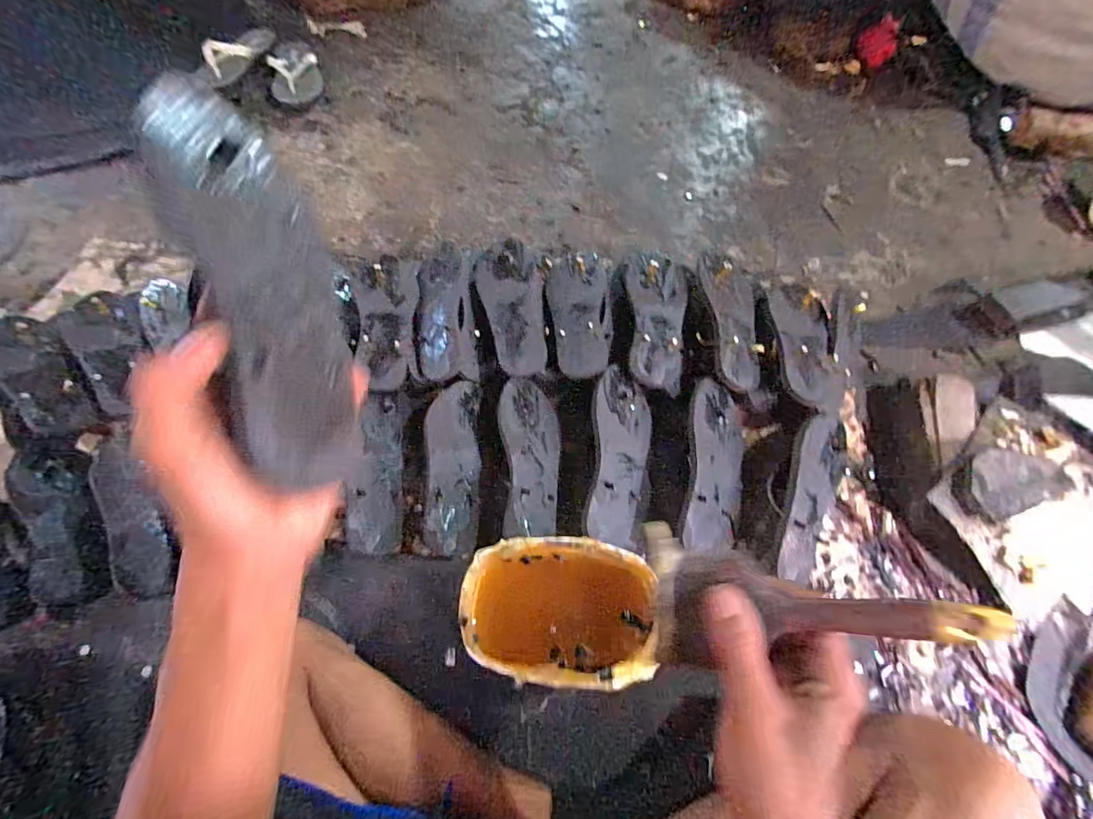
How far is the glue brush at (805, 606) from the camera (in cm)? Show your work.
Edges: (642, 531), (1015, 629)
Actual size across the view ~ 23.0 cm
Apparent size = sqrt((1015 - 642)**2 + (629 - 531)**2) = 386 px
Focal length ~ 460 px
Depth = focal length * actual size / apparent size = 460 * 23.0 / 386 = 27.4 cm
